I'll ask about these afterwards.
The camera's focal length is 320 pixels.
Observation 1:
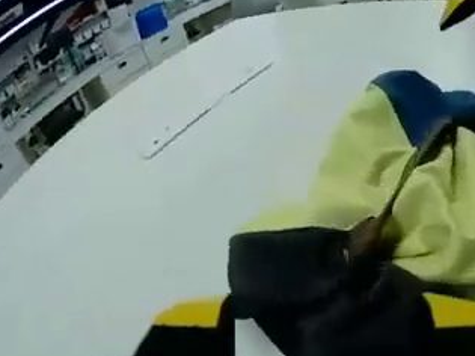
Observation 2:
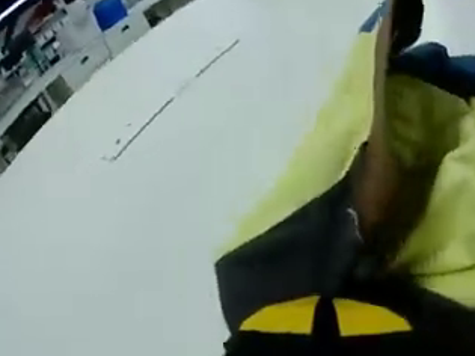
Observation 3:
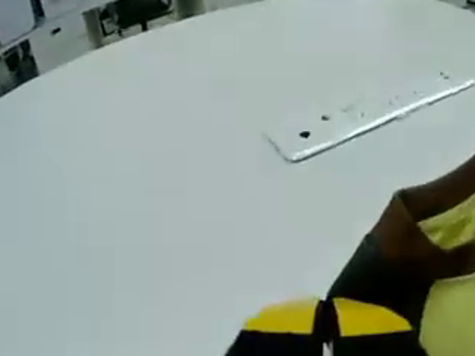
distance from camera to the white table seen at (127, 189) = 286 mm
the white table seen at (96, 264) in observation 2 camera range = 279 mm
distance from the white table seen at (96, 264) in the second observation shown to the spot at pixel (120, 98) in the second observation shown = 396 mm
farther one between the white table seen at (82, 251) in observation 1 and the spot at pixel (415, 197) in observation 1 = The white table seen at (82, 251) in observation 1
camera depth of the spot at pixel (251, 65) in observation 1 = 629 mm
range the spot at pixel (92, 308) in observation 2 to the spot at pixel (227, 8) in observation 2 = 765 mm
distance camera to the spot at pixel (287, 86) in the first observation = 477 mm
